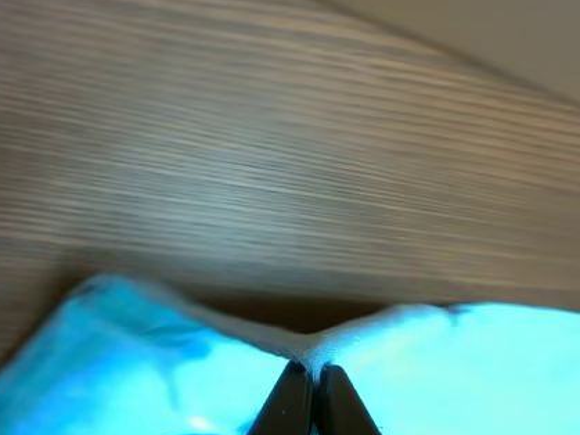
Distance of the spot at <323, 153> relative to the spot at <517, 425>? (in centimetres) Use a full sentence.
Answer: The straight-line distance between the spot at <517, 425> and the spot at <323, 153> is 26.5cm.
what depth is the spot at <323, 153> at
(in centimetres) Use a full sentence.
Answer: The distance between the lens and the spot at <323, 153> is 27.7cm.
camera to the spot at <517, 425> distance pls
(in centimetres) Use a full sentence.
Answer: Seen from the camera, the spot at <517, 425> lies at a depth of 33.9cm.
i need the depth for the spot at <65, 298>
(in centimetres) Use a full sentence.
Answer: The distance between the lens and the spot at <65, 298> is 22.1cm.
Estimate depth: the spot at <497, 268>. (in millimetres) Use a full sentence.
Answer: The spot at <497, 268> has a depth from the camera of 334mm.
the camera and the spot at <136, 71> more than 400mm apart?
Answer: no
